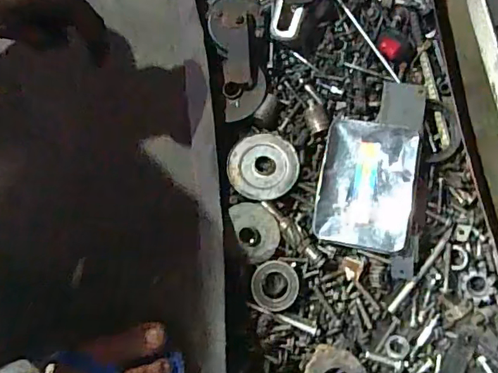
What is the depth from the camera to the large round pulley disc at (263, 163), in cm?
50.8
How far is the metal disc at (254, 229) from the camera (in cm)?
48.0
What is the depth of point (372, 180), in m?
0.472
